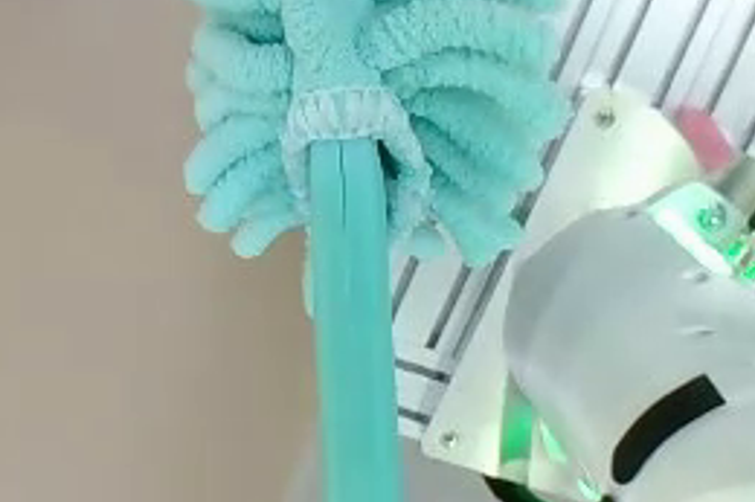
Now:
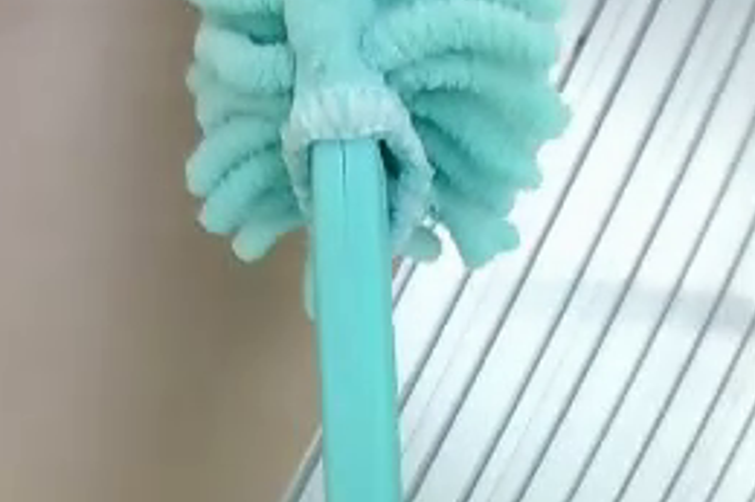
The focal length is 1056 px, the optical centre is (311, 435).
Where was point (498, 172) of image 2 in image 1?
moved
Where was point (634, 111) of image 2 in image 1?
out of view
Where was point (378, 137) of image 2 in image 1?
moved
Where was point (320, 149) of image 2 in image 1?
moved
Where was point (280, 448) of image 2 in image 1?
out of view
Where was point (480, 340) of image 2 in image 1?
out of view
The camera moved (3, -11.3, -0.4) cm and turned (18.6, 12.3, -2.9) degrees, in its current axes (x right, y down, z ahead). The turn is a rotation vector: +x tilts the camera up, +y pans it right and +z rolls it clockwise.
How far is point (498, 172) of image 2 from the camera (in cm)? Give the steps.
Match in image 1: it moved, so can't triangulate
Depth by eye ≈ 14.1 cm
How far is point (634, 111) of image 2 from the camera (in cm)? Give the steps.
Match in image 1: out of view, so can't triangulate
Depth by eye ≈ 56.1 cm
